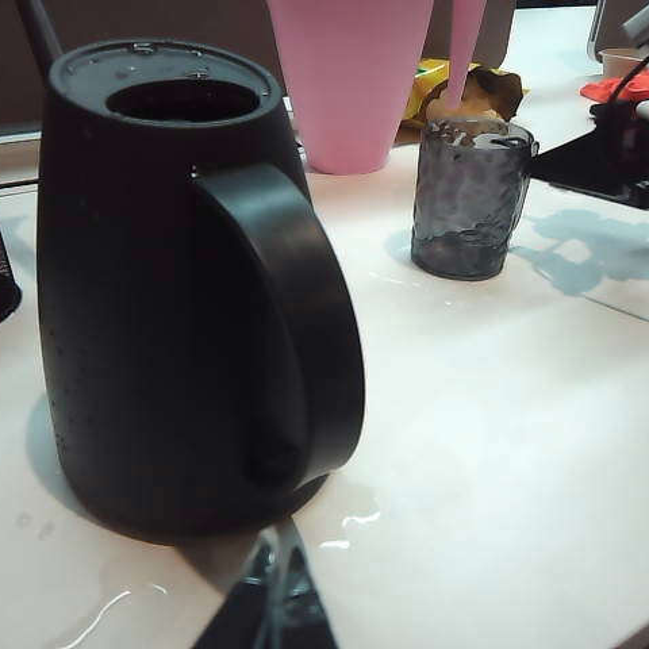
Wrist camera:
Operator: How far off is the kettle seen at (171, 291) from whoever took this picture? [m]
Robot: 0.205 m
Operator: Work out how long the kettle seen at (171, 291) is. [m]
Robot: 0.203 m
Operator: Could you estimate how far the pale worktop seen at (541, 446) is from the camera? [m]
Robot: 0.313 m
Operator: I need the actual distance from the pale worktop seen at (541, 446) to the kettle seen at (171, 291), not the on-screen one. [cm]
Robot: 20.6 cm
